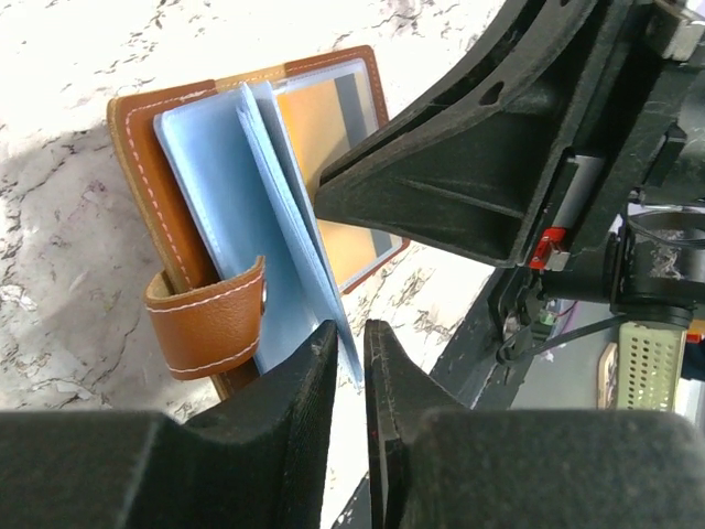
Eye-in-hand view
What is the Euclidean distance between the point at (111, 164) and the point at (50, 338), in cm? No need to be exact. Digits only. 5
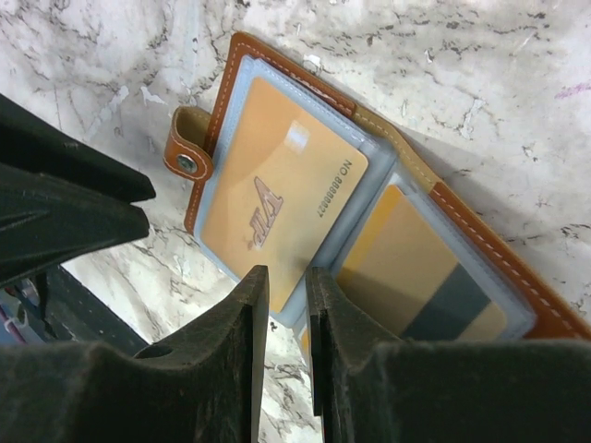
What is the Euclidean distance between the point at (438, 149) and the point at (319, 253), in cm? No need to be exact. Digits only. 6
